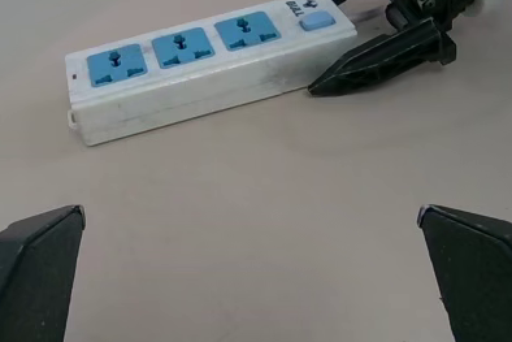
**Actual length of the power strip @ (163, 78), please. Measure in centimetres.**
17.2 cm

